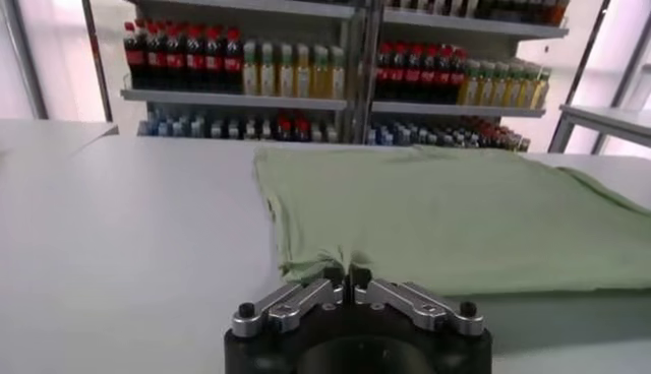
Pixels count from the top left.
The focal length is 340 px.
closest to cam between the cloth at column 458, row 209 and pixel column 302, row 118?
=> The cloth at column 458, row 209.
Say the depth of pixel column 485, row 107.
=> 60 inches.
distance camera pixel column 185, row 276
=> 12 inches.
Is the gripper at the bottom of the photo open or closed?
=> It is closed.
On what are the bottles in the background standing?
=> On the shelves.
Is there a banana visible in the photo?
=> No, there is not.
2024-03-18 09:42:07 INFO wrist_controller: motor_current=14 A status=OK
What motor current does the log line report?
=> The log line reports a motor current of 14 A.
